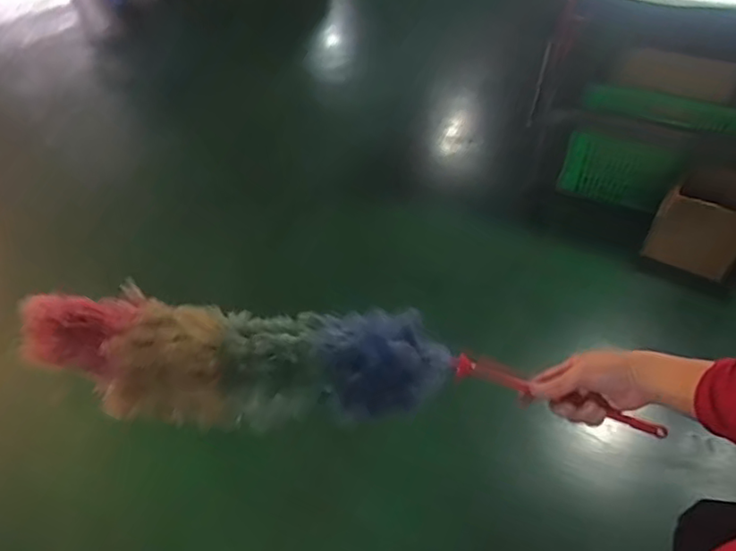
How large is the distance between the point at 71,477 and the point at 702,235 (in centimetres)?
193.4

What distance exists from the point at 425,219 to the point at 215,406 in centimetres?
167.8

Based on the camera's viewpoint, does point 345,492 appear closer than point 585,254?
Yes

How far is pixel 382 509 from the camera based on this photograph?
5.407 feet

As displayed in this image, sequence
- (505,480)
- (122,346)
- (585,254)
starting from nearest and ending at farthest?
(122,346) < (505,480) < (585,254)

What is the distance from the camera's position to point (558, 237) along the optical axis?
6.586 ft

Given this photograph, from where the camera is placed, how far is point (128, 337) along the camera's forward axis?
553mm

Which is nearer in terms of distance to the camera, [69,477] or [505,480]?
[505,480]

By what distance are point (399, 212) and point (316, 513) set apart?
1.067 metres

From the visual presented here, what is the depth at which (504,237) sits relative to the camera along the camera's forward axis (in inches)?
81.76

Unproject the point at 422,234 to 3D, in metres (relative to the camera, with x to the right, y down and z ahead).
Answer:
(0.203, -0.153, 2.258)

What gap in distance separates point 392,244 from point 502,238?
0.448 m

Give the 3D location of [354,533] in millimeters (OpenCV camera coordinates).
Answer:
(-36, 702, 1651)

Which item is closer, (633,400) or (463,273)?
(633,400)

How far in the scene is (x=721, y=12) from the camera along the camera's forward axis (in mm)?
1366

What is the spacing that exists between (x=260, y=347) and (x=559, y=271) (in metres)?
1.575

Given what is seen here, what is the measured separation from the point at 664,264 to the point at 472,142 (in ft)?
2.741

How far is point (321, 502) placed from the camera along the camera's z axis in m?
1.684

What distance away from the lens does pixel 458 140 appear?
2.357m

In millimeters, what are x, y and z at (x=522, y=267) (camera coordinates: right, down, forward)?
(520, -27, 2036)

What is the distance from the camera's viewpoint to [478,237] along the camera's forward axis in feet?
7.032

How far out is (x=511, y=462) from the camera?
1.516 metres

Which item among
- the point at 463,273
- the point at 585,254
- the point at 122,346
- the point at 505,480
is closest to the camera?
the point at 122,346
